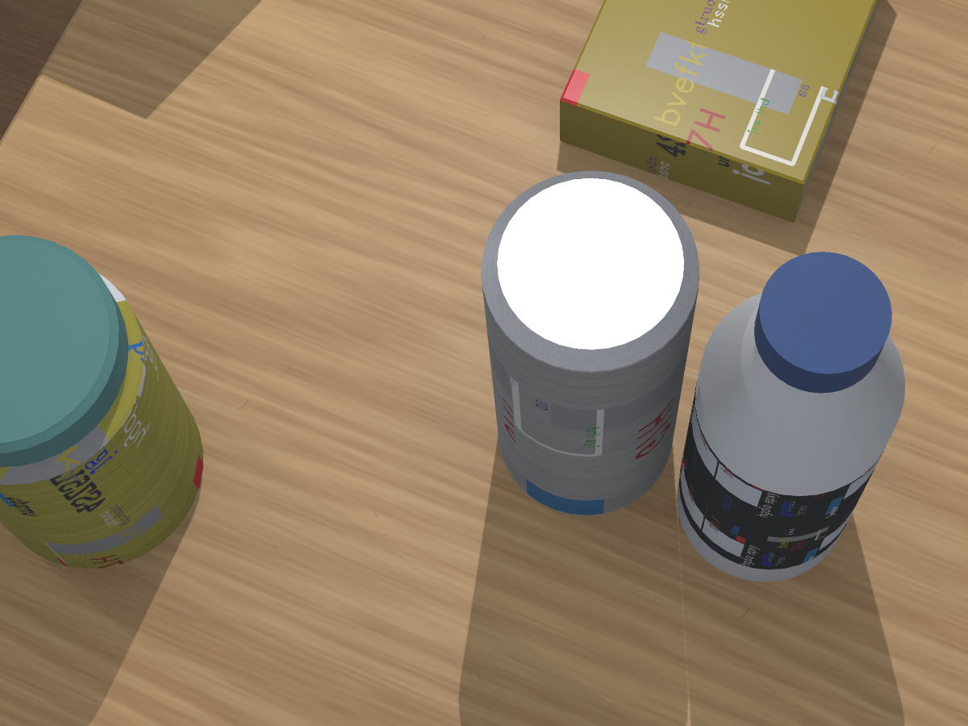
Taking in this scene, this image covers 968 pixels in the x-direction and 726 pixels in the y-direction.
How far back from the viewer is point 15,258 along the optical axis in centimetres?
48.8

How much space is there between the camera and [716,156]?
1.920 ft

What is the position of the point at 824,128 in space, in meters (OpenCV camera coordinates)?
(0.105, -0.072, 0.585)

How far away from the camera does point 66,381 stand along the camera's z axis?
0.476m

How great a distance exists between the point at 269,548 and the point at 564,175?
0.170 m

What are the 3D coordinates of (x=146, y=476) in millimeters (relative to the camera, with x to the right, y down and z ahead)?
(-94, 31, 527)

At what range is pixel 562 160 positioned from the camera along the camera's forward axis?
61.7 cm

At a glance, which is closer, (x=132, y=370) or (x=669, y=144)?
(x=132, y=370)

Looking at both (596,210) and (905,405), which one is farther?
(905,405)

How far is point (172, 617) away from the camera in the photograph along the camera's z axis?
0.570 meters

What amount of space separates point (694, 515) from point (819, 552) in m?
0.038

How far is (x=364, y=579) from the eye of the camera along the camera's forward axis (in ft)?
1.874

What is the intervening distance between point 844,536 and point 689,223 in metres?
0.112

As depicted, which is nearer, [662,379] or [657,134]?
[662,379]

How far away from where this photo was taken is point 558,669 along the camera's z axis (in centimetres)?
55.9

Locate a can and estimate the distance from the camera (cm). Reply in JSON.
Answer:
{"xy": [588, 336], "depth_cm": 45.2}

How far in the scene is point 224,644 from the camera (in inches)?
22.29

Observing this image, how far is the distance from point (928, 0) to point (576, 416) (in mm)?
235
